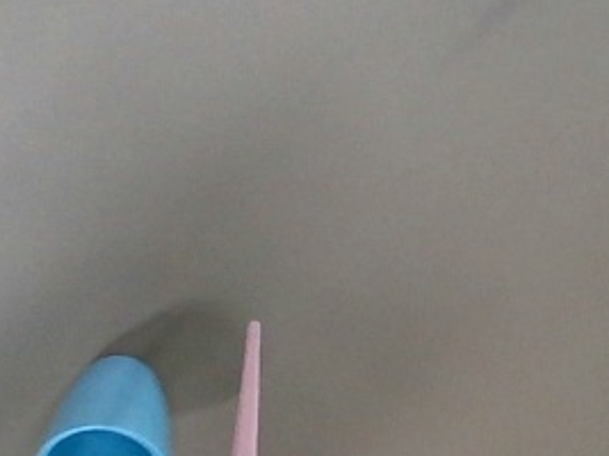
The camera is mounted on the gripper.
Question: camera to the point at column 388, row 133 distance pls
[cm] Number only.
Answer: 54.6

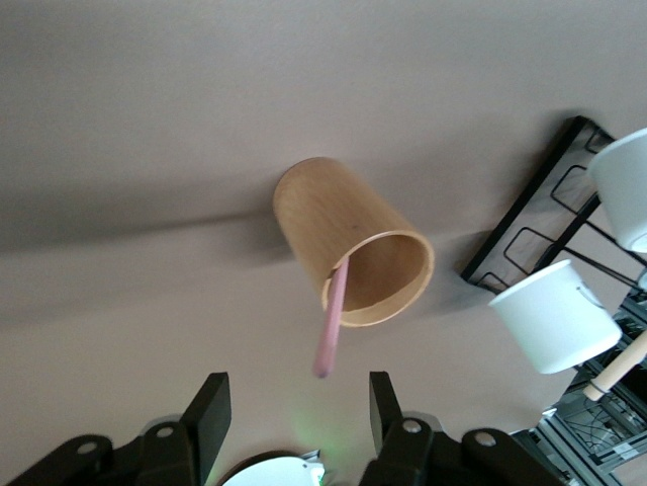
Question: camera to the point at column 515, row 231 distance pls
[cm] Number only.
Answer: 47.7

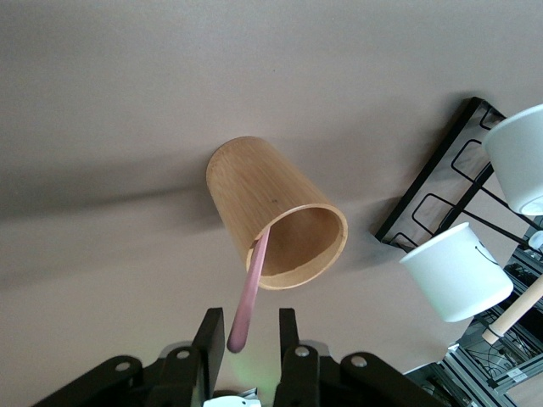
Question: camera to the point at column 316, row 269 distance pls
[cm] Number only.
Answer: 27.0

